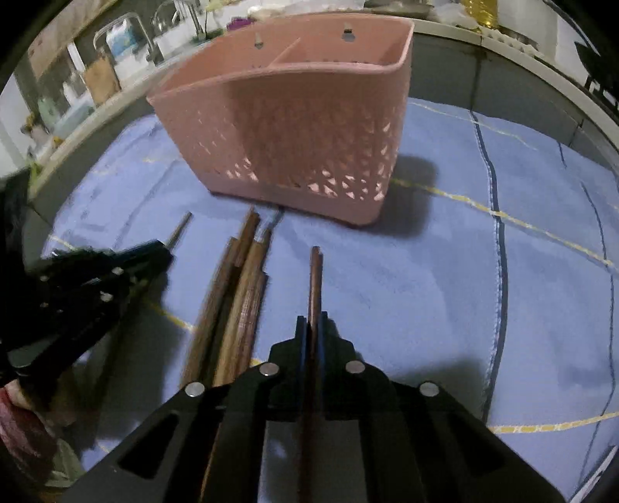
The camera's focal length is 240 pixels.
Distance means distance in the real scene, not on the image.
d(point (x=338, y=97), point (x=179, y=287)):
154 mm
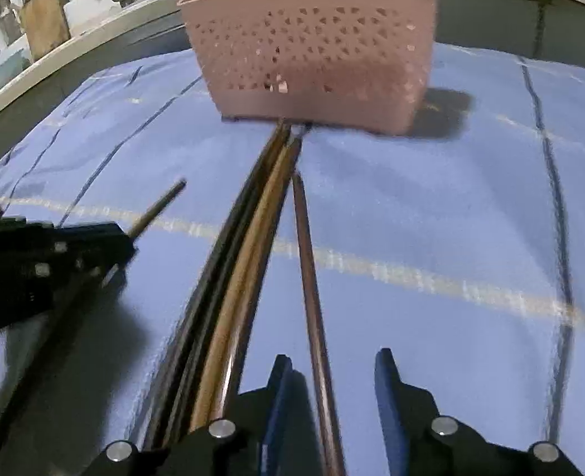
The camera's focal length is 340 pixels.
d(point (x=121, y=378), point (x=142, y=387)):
15 mm
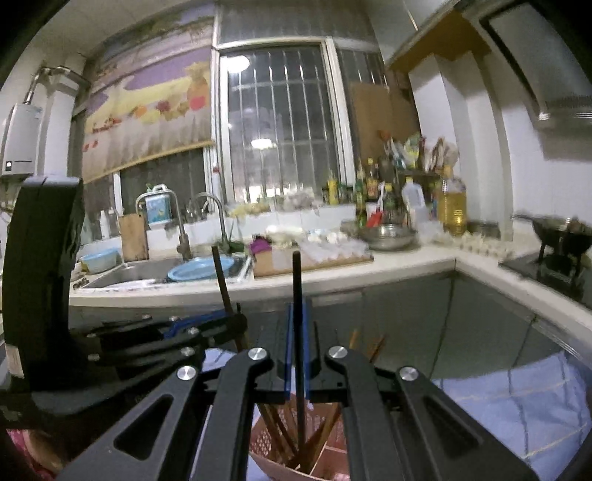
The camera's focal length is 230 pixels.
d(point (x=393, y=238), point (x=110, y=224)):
1598 mm
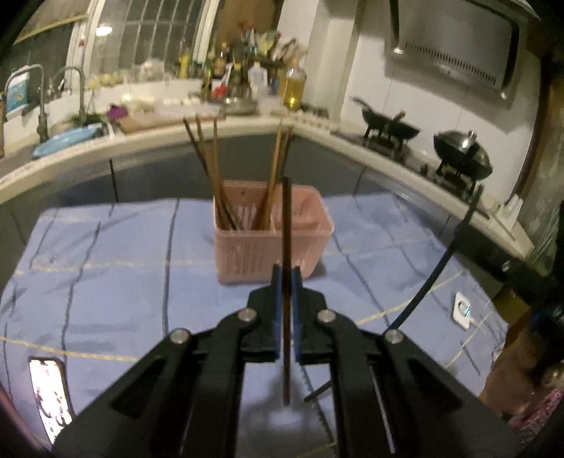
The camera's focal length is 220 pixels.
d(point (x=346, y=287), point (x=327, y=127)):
836 mm
